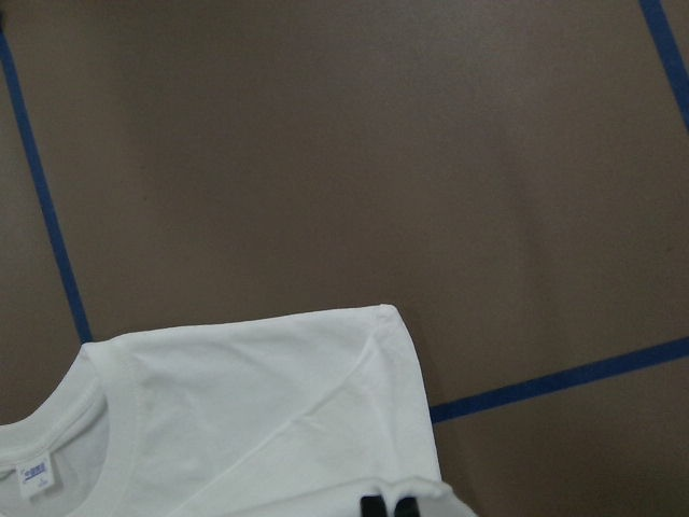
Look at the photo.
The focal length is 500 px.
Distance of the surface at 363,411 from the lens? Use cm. 29.8 cm
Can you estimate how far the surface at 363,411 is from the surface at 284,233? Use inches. 4.7 in
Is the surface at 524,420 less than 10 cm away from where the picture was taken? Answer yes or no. No
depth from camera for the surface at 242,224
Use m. 0.318 m
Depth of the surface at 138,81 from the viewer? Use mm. 335 mm
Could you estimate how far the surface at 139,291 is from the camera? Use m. 0.332 m
